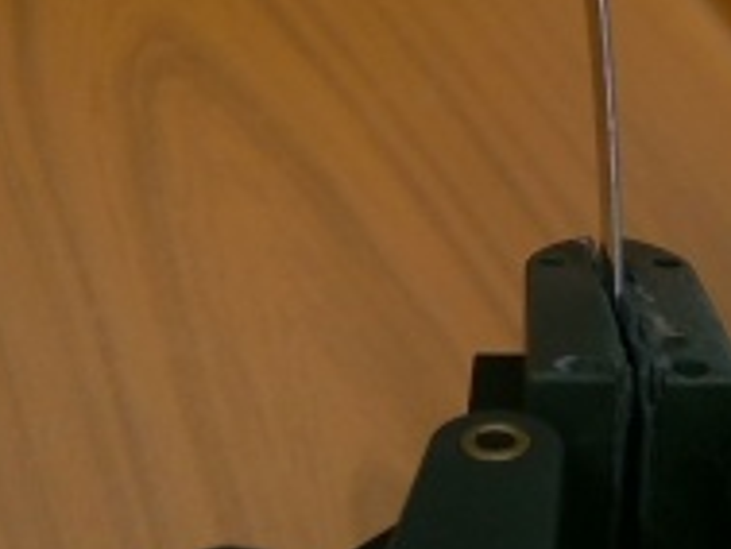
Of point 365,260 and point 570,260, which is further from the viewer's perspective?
point 365,260

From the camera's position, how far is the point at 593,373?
76mm

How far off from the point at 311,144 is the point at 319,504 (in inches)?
2.80

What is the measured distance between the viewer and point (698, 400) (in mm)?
72

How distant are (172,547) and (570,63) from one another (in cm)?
12.0

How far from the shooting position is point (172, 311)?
163mm

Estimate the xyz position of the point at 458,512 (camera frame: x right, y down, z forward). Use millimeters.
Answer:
(7, 17, 62)

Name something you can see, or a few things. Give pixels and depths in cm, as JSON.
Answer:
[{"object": "tray", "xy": [87, 168], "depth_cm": 17.8}]

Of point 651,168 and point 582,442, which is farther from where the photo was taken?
point 651,168

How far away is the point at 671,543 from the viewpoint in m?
0.075

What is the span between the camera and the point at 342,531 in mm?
143

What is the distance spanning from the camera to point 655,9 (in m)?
0.178

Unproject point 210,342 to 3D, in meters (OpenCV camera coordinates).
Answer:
(-0.027, 0.012, 0.160)

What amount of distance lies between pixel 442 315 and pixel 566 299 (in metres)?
0.066

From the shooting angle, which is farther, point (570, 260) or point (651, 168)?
point (651, 168)

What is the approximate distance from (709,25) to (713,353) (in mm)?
124

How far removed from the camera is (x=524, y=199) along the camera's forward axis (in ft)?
0.537

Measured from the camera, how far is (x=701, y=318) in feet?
0.273
